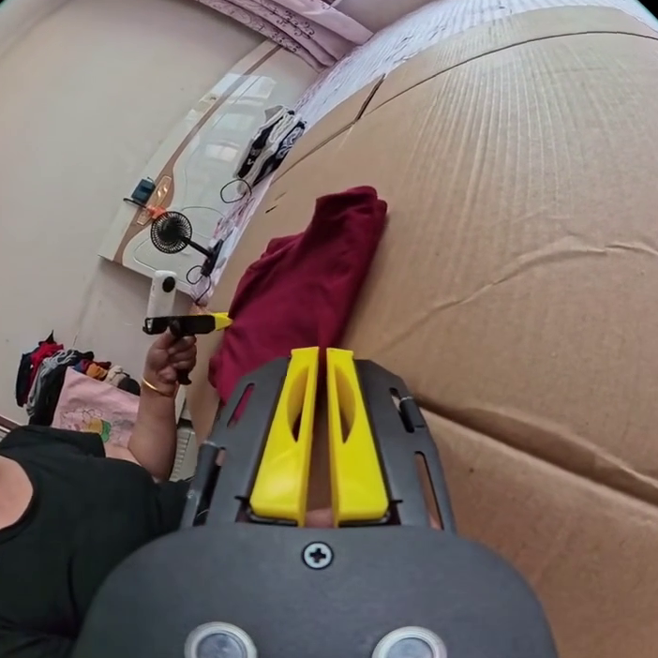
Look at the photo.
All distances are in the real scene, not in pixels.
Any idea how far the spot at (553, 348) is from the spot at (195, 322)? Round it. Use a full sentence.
The spot at (195, 322) lies at a distance from the spot at (553, 348) of about 20 in.
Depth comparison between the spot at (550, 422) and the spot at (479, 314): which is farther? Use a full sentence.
Depth comparison of the spot at (550, 422) and the spot at (479, 314): the farther is the spot at (479, 314).
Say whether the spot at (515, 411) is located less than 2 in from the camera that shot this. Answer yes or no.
No.
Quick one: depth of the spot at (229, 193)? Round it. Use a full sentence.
The distance from the camera to the spot at (229, 193) is 60 in.
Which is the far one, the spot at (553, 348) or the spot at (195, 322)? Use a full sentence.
Of the spot at (553, 348) and the spot at (195, 322), the one farther from the camera is the spot at (195, 322).
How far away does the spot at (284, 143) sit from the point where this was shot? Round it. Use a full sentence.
The distance between the lens and the spot at (284, 143) is 48 in.
